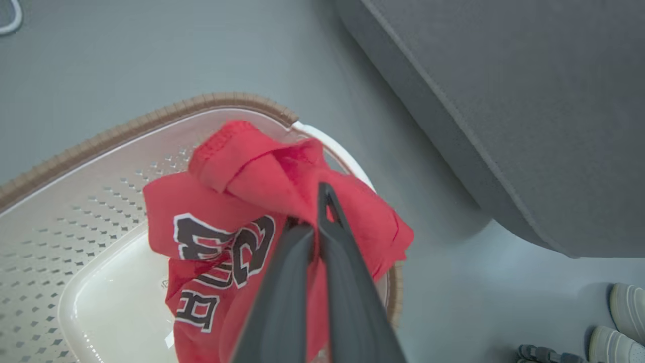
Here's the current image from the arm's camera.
> What's the length of the vector from the spot at pixel column 241, row 61 to the spot at pixel column 516, row 304? (Unit: cm) A rough figure will do. Write numbers in words.
Sixty centimetres
> So how far away from us is the spot at pixel column 516, row 304 in this picture? (Unit: cm) A rough figure will do. Write numbers in words.
Thirty-nine centimetres
> Along the viewing direction, how far away is the spot at pixel column 370, row 22? (Unit: cm) A rough figure will do. Write numbers in words.
Thirty-two centimetres
